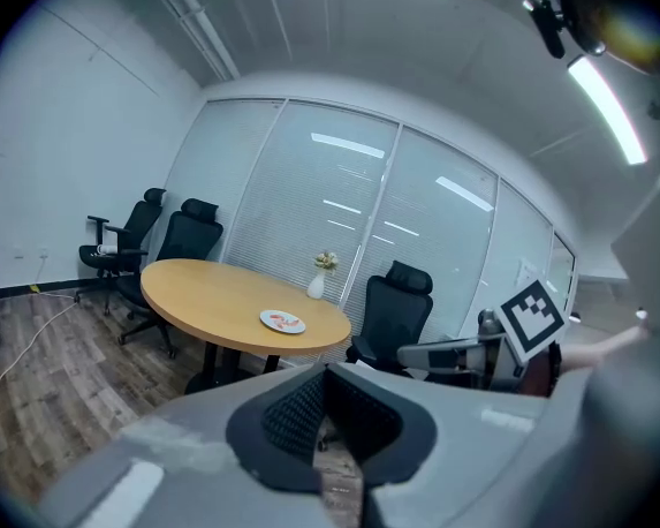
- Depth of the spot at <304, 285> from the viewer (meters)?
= 1.31
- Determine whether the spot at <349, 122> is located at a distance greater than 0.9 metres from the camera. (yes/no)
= Yes.
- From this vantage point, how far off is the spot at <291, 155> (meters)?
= 1.31
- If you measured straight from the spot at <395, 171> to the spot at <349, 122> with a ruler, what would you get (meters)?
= 0.59
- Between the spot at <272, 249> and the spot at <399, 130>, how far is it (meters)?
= 1.49
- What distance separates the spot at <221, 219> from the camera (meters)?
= 1.33
